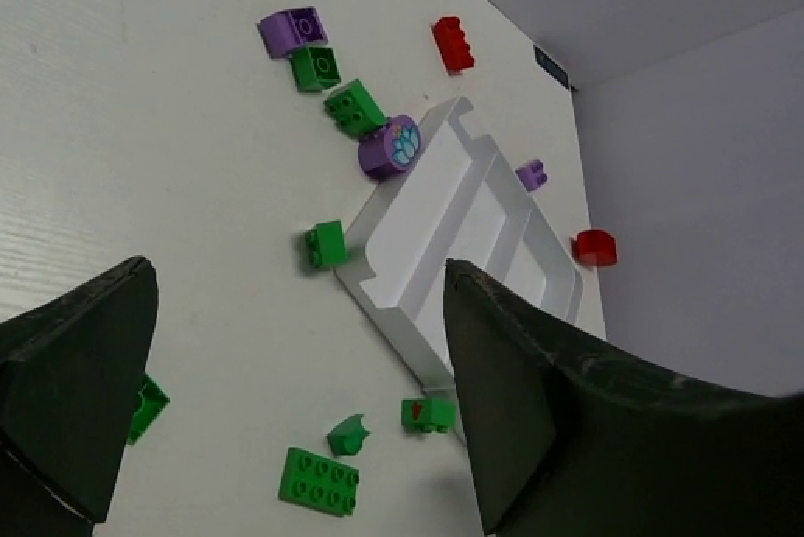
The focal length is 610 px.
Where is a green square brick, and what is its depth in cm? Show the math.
Location: (316, 69)
Edge pixels: (310, 47), (321, 91)
Span in pixels = √((321 - 310)² + (91 - 47)²) = 45 px
Actual span ≈ 3.7 cm
Depth = focal length × actual span / span in pixels = 610 × 3.7 / 45 = 50.2 cm
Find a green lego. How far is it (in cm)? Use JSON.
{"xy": [322, 484], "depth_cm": 41.9}
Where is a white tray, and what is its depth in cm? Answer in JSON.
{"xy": [461, 206], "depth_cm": 61.7}
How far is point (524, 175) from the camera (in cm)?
74.5
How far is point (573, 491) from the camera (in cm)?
7.3
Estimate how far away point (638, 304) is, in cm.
86.2
